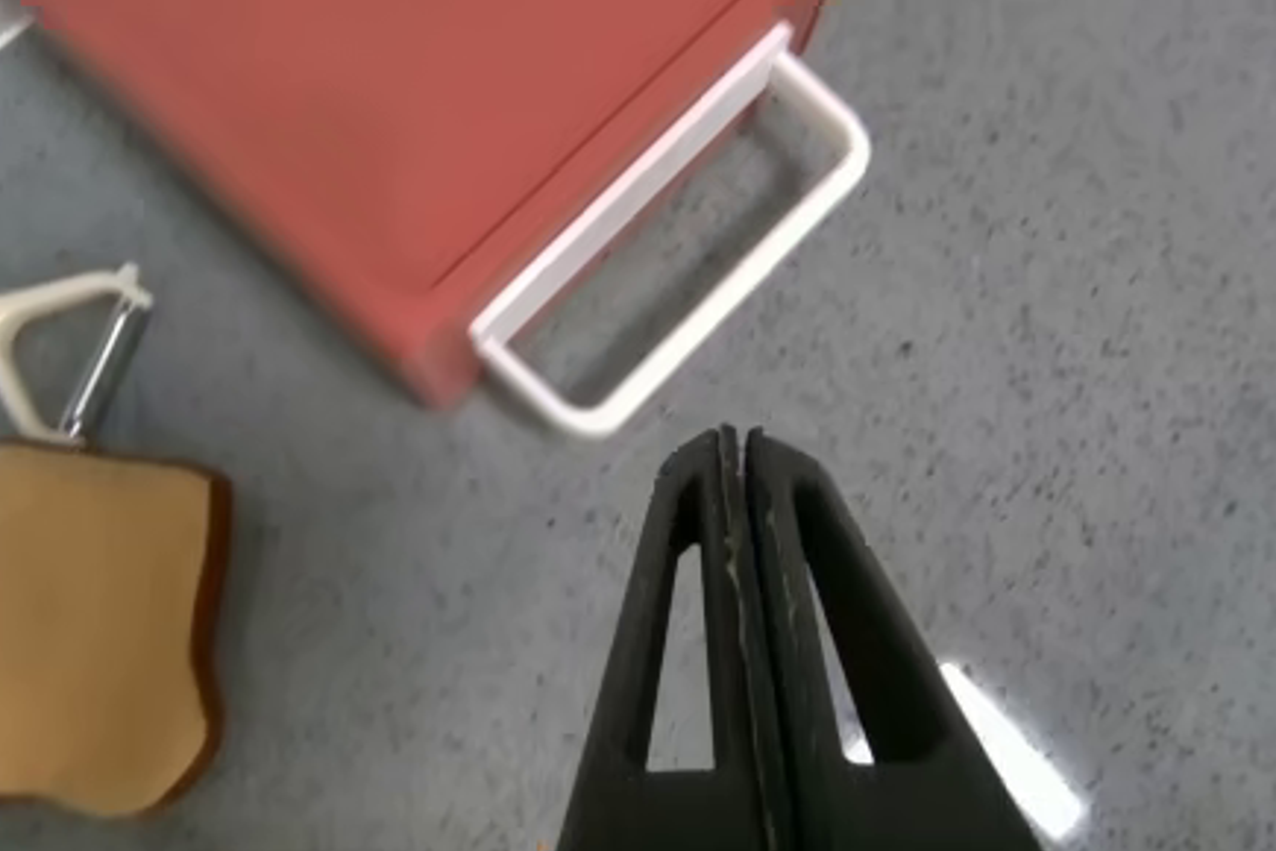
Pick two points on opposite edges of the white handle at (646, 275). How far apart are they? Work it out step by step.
Actual size ≈ 14.9 cm
Edge pixels: (521, 397), (832, 94)
Apparent size = √((832 − 521)² + (397 − 94)²) = 434 px
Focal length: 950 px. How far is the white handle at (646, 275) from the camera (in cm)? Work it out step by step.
Distance from the camera = focal length × actual size ÷ apparent size = 950 × 14.9 ÷ 434 = 32.6 cm
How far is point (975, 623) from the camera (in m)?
0.352
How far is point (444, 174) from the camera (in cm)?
28.2
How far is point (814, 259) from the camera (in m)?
0.364
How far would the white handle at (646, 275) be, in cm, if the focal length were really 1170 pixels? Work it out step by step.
Distance from the camera = focal length × actual size ÷ apparent size = 1170 × 14.9 ÷ 434 = 40.2 cm
